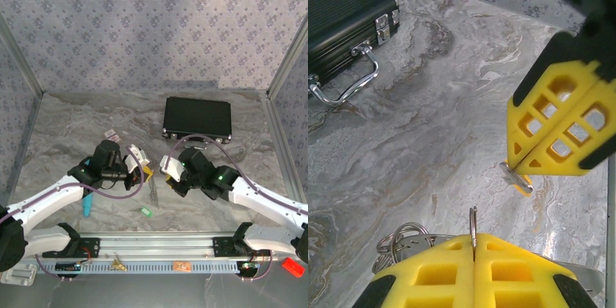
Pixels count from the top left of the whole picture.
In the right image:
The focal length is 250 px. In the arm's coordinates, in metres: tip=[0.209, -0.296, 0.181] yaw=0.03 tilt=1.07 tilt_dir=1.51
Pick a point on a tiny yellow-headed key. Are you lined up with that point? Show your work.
Tiny yellow-headed key: pixel (515, 180)
Spot straight below the gripper: (444, 298)
Gap right in the image ≈ 0.028 m
Gap up in the image ≈ 0.043 m
Image right, in the arm's axes = (cos(yaw), sin(yaw)) = (cos(0.03), sin(0.03)) = (1.000, 0.030)
Image up, in the arm's axes = (-sin(yaw), cos(yaw)) = (-0.030, 1.000)
Move = gap right × image right + gap up × image up = 0.028 × (1.000, 0.030) + 0.043 × (-0.030, 1.000) = (0.027, 0.044) m
Goal = tip + move = (0.209, -0.296) + (0.027, 0.044) = (0.236, -0.252) m
Length of the move = √(0.027² + 0.044²) = 0.052 m
Lined up (within 0.02 m)? 0.052 ≥ 0.02, so no
